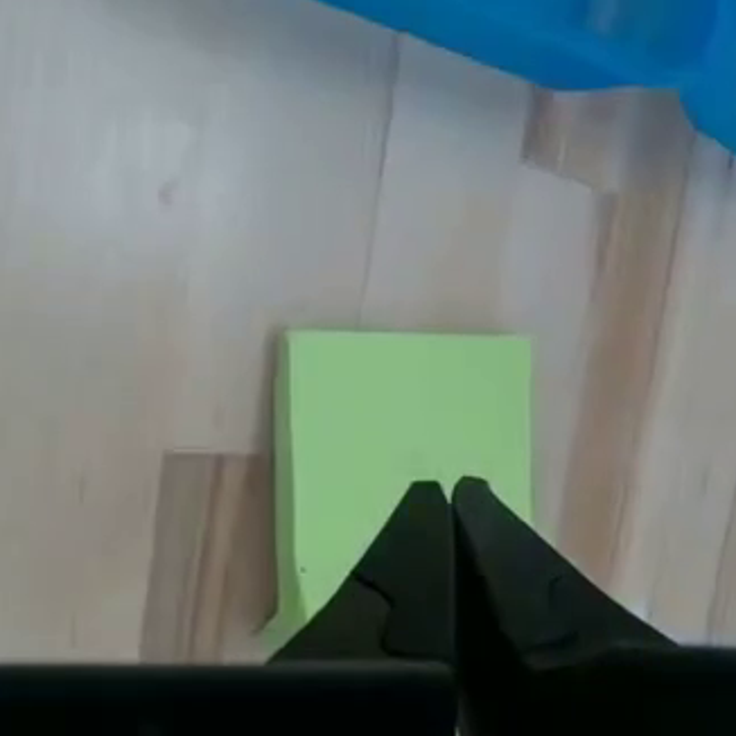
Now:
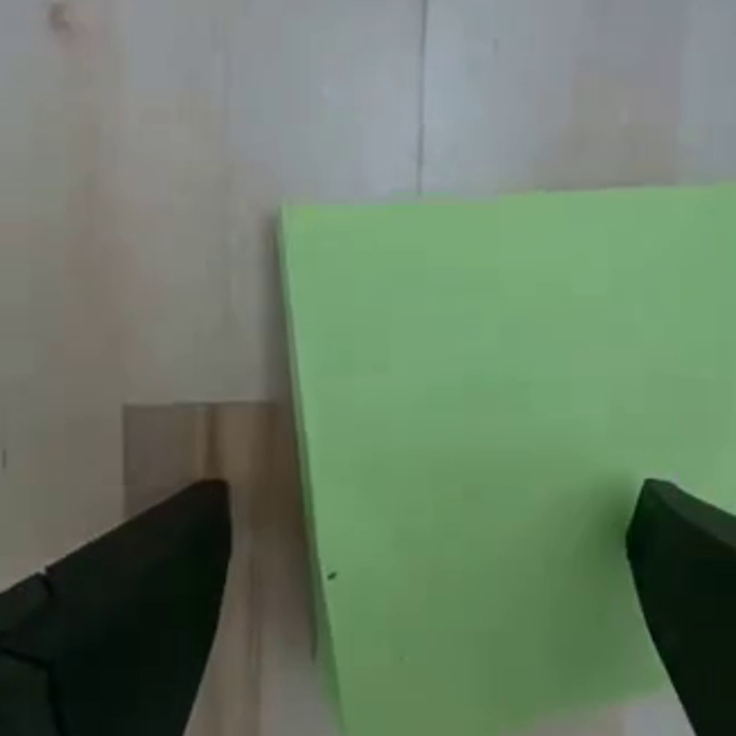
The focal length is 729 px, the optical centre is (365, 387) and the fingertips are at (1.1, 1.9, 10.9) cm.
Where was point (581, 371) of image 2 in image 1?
[436, 440]
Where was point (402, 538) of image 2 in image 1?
[330, 544]
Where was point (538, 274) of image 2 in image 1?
[421, 382]
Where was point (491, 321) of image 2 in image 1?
[392, 410]
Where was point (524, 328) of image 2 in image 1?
[410, 414]
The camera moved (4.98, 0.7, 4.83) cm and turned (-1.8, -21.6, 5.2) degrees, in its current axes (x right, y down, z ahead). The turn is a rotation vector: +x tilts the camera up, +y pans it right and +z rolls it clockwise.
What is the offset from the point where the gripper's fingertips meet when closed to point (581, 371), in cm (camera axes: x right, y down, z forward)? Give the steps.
In image 1: (436, 440)
Lens distortion: small
With the camera's turn undone = (436, 440) rotated by (1.8, 21.6, -5.2) degrees = (743, 401)
Disparity in x = 743 - 581 = 162 px
Pixels from centre = 743 - 365 = 378 px
Depth = (focal length * move right - pixels from centre * move ahead) / disparity = (729 * 4.98 - 378 * 4.83) / 162 = (3630.42 - 1825.74) / 162 = 1804.68 / 162 = 11.1 cm
Right of the camera = (x - centre x) * depth / focal length = (581 - 365) * 11.1 / 729 = 3.3 cm
Down from the camera = (y - centre y) * depth / focal length = (371 - 387) * 11.1 / 729 = -0.2 cm
From the fingertips = (right, down, depth) - fingertips = (3.3, -0.2, 11.1) - (1.1, 1.9, 10.9) = (2.2, -2.1, 0.2) cm
Between the fingers? no
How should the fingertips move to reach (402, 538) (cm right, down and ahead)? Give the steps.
In image 1: (330, 544)
Lens distortion: small
With the camera's turn undone = (330, 544) rotated by (1.8, 21.6, -5.2) degrees = (627, 518)
Disparity in x = 627 - 402 = 225 px
Pixels from centre = 627 - 365 = 262 px
Depth = (focal length * move right - pixels from centre * move ahead) / disparity = (729 * 4.98 - 262 * 4.83) / 225 = (3630.42 - 1265.46) / 225 = 2364.96 / 225 = 10.5 cm
Right of the camera = (x - centre x) * depth / focal length = (402 - 365) * 10.5 / 729 = 0.5 cm
Down from the camera = (y - centre y) * depth / focal length = (538 - 387) * 10.5 / 729 = 2.2 cm
From the fingertips = (right, down, depth) - fingertips = (0.5, 2.2, 10.5) - (1.1, 1.9, 10.9) = (-0.6, 0.3, -0.4) cm
Between the fingers? yes
